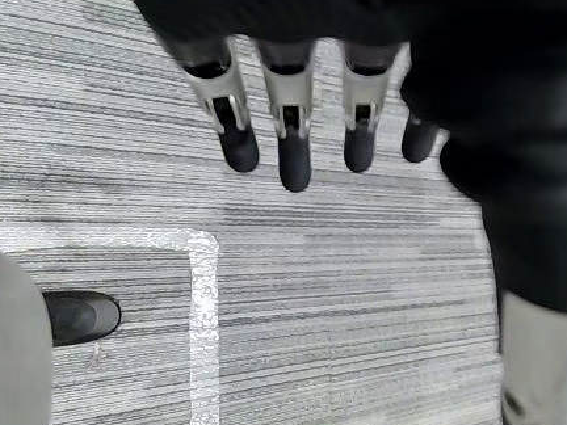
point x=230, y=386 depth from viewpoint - 0.585 meters
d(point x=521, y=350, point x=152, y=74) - 0.630 meters
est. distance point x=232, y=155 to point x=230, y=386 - 0.506 meters
